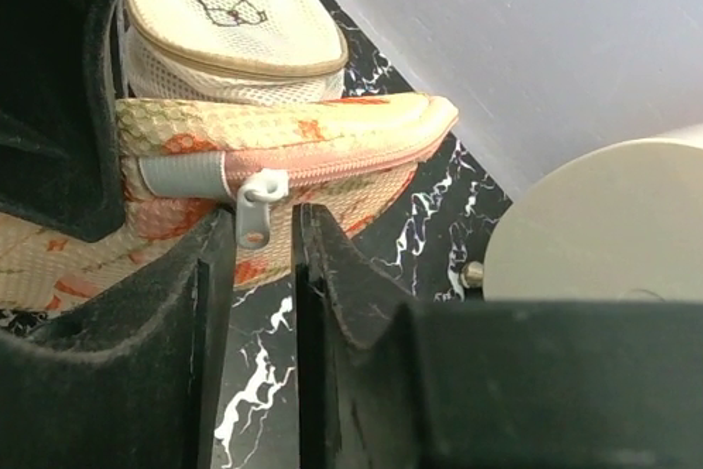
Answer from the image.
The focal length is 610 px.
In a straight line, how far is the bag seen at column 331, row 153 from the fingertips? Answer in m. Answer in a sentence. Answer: The gap from the gripper tips to the bag seen at column 331, row 153 is around 0.025 m.
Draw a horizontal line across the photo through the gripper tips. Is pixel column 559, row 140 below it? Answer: No.
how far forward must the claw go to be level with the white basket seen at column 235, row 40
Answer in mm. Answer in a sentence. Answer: The white basket seen at column 235, row 40 lies ahead of the gripper tips, along the gripper axis, by 222 mm.
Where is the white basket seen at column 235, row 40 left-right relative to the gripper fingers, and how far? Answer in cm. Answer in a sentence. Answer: To be in line with the white basket seen at column 235, row 40, the fingertips should slide 2.7 cm to the left.
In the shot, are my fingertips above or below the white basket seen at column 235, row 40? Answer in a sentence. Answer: In the shot, the fingertips are below the white basket seen at column 235, row 40.
